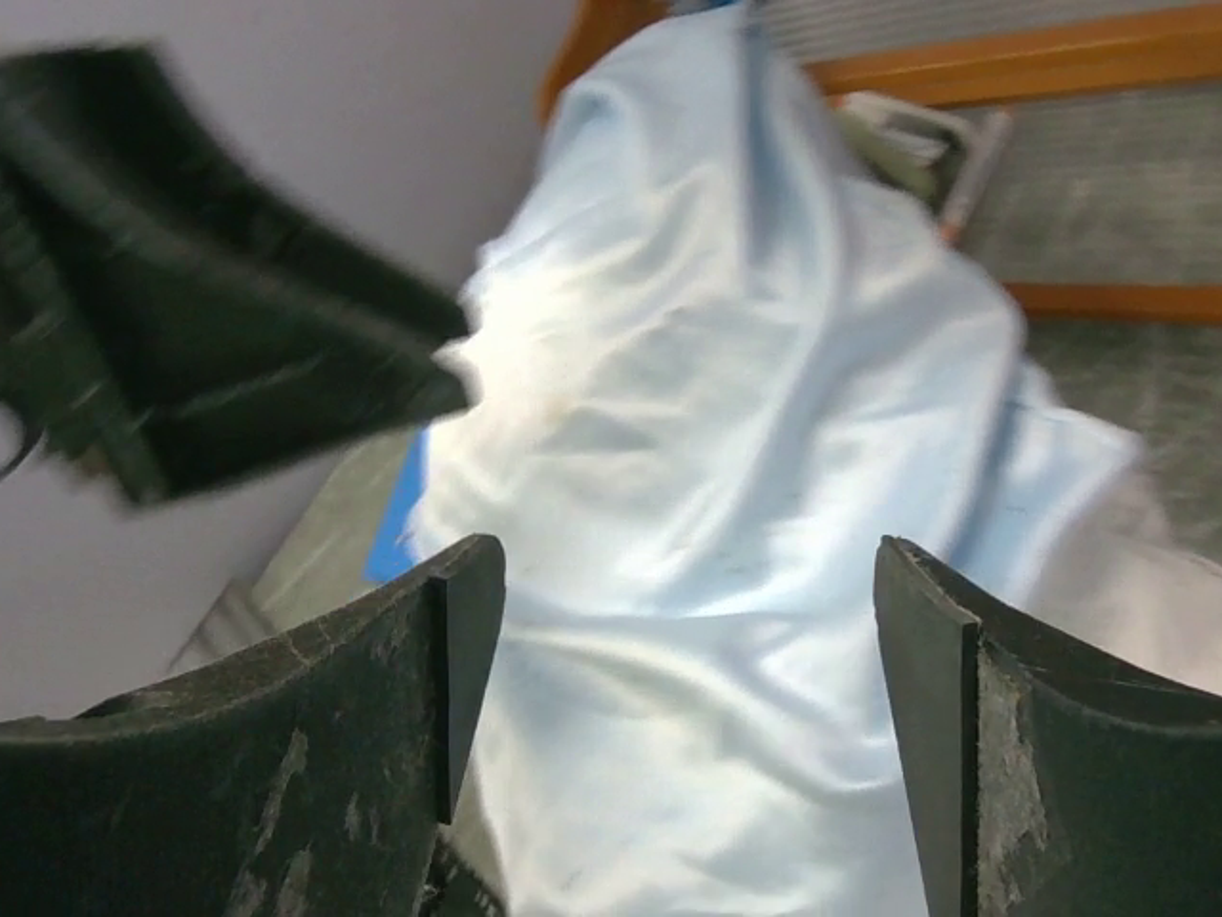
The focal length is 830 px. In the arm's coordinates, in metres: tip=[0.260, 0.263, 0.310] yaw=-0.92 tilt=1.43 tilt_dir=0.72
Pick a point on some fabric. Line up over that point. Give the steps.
Fabric: at (736, 478)
Going straight down, the gripper lands at: (827, 663)
Error right in the image ≈ -0.032 m
Error up in the image ≈ 0.067 m
Image right, in the arm's axes = (cos(yaw), sin(yaw)) = (cos(-0.92), sin(-0.92)) = (0.606, -0.796)
Image up, in the arm's axes = (-sin(yaw), cos(yaw)) = (0.796, 0.606)
Move = error right × image right + error up × image up = -0.032 × (0.606, -0.796) + 0.067 × (0.796, 0.606) = (0.034, 0.066) m
Goal = tip + move = (0.260, 0.263) + (0.034, 0.066) = (0.294, 0.329) m
Length of the move = √(0.034² + 0.066²) = 0.074 m
Lined up before moving (within 0.02 m)? 0.074 ≥ 0.02, so no
